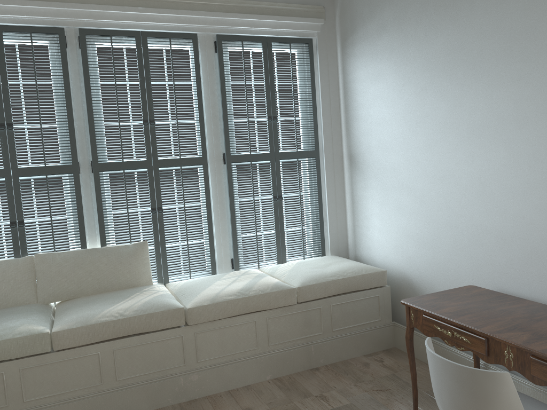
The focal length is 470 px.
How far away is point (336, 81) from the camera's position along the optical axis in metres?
4.24

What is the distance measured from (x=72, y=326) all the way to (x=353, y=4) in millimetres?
3204

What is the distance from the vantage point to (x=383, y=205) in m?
3.79

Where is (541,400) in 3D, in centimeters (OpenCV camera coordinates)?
(143, 104, 252)

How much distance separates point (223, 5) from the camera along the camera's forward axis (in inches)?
149

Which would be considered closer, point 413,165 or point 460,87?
point 460,87

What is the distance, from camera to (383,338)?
3638mm

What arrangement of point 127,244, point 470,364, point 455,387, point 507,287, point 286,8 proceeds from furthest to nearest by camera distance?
point 286,8, point 127,244, point 470,364, point 507,287, point 455,387

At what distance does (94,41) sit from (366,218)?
99.5 inches

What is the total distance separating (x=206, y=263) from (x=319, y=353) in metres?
1.14

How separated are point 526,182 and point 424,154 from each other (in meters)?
0.82

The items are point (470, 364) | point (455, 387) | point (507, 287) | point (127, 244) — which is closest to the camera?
point (455, 387)

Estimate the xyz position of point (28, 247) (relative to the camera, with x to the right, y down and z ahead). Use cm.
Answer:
(-172, 30, 332)

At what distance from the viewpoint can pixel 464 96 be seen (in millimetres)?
2922

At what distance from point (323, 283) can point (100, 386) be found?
1.59 m

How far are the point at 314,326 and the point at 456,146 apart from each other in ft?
5.14

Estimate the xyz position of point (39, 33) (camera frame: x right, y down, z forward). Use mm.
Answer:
(-1621, -1185, 3278)

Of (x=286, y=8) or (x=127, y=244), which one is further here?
(x=286, y=8)

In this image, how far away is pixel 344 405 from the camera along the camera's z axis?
2.85m

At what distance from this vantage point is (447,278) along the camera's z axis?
3211mm

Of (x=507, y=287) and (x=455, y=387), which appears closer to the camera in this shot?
(x=455, y=387)

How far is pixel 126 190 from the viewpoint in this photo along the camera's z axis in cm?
357

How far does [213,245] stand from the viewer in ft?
12.6
